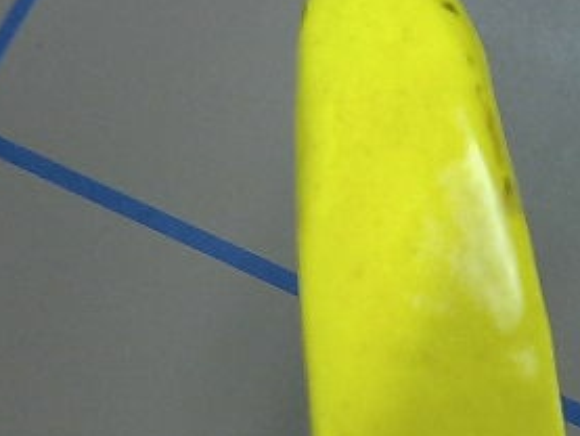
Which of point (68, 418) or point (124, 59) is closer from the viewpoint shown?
point (68, 418)

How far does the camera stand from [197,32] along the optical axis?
0.52 meters

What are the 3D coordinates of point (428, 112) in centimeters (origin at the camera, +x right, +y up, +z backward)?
(2.1, 1.6, -14.3)

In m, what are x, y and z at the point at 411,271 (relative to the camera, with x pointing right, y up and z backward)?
(0.017, -0.007, -0.134)

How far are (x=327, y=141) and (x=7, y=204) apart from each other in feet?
1.27

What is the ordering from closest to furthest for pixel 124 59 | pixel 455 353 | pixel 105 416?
pixel 455 353
pixel 105 416
pixel 124 59

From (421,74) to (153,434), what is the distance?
362 mm

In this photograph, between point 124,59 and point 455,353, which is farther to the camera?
point 124,59

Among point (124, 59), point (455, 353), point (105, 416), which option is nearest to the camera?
point (455, 353)

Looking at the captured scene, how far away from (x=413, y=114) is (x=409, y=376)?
3.9 centimetres

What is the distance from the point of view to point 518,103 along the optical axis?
1.593 feet

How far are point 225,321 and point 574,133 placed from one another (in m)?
0.20

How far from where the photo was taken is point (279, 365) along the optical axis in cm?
47.5

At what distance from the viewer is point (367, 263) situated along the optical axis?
0.14 m

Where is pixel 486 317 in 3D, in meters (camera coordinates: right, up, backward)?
(0.027, -0.014, -0.131)

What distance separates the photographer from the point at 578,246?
467mm

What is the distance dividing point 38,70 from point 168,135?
81 millimetres

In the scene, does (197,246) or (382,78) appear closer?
(382,78)

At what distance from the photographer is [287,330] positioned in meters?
0.48

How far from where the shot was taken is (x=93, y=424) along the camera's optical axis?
48.1 centimetres

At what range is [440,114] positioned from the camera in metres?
0.14

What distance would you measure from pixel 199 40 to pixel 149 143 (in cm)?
6.1

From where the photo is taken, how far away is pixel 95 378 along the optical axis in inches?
19.10
